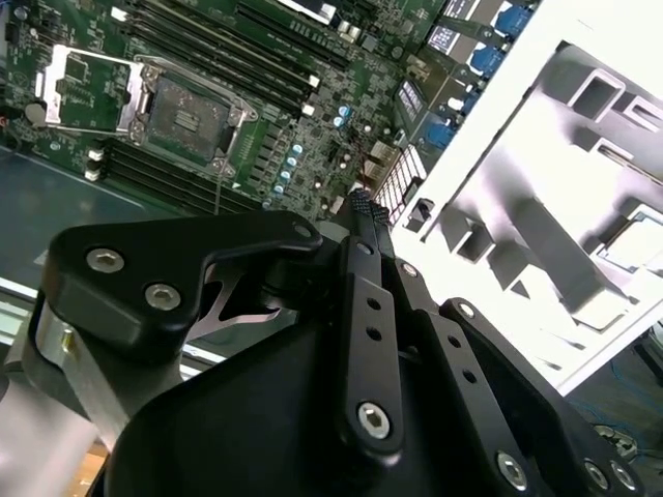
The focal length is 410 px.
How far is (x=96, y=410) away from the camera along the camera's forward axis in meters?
0.070

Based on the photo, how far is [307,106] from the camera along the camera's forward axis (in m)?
0.312

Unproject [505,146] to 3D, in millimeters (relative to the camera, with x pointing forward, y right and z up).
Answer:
(357, 153, 87)

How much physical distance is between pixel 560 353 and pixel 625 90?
0.311 meters

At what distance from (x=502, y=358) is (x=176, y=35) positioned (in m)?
0.317

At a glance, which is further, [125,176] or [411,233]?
[125,176]

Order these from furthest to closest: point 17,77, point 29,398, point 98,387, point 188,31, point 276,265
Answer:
1. point 29,398
2. point 17,77
3. point 188,31
4. point 276,265
5. point 98,387

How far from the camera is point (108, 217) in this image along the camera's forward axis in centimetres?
34.1

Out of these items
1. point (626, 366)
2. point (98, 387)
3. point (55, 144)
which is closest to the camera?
point (98, 387)

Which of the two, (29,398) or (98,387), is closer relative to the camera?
(98,387)

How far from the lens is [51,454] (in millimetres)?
381

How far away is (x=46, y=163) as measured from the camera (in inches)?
14.25

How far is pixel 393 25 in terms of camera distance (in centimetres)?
29.6

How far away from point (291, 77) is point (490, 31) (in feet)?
0.528

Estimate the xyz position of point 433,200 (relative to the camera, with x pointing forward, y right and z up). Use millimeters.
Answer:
(207, 52, 23)

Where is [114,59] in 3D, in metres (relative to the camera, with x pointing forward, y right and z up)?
(0.290, -0.153, 0.133)

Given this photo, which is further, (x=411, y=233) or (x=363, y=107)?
(x=363, y=107)

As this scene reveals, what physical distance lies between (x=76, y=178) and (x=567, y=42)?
42.5cm

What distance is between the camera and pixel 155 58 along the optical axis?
31.3 centimetres

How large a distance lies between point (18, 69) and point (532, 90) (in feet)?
1.359

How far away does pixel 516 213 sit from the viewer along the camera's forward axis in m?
0.390

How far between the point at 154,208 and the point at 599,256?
428mm

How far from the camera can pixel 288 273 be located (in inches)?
4.16
